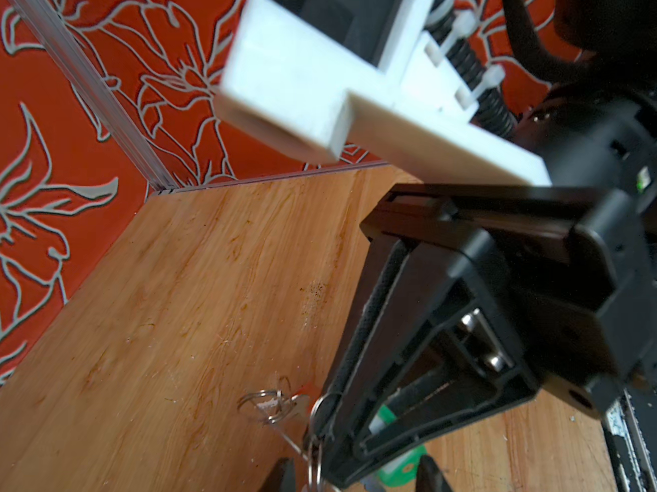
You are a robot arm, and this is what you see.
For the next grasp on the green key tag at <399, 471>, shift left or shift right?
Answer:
right
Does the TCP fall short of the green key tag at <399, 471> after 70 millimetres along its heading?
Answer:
no
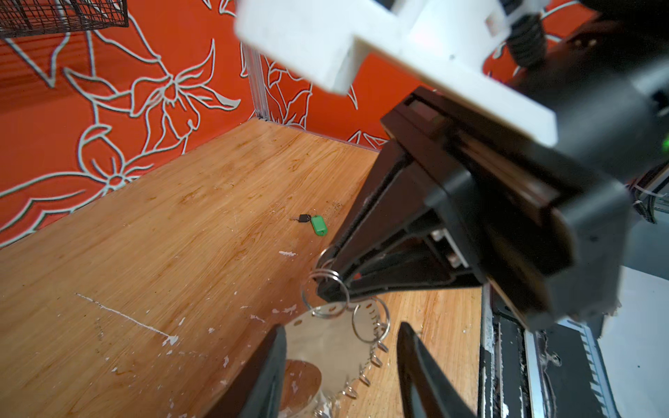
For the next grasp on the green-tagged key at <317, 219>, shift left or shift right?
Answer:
left
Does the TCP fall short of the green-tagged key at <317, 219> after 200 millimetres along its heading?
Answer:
yes
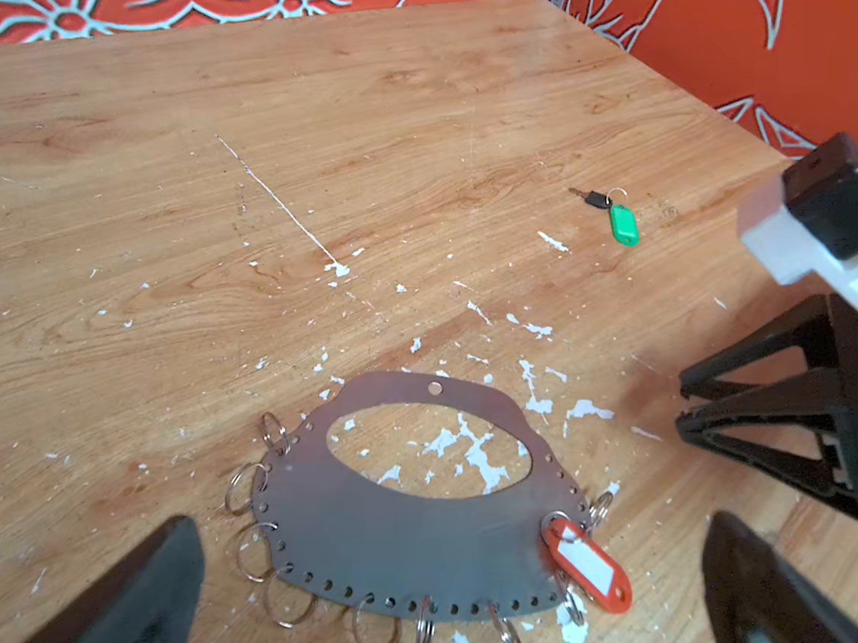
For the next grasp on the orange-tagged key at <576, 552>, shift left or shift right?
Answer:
right
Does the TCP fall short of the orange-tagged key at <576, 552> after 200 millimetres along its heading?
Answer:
no
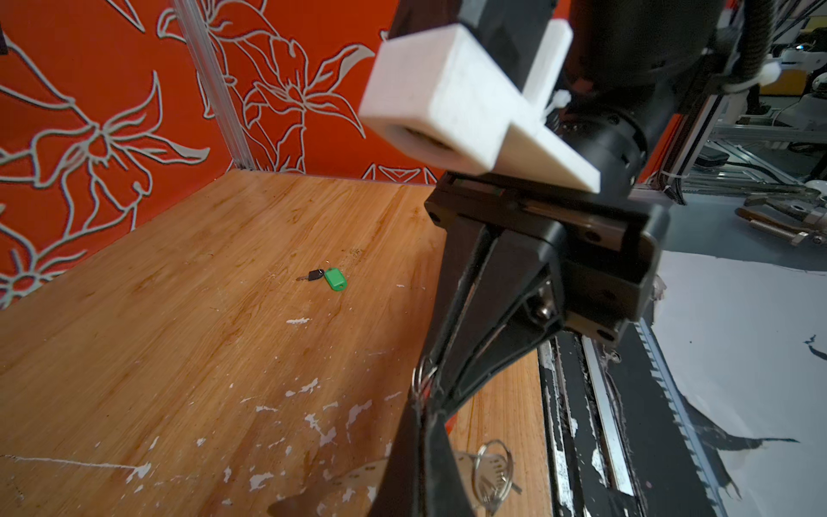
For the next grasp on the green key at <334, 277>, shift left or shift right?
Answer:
left
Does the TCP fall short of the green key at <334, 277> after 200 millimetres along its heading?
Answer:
yes
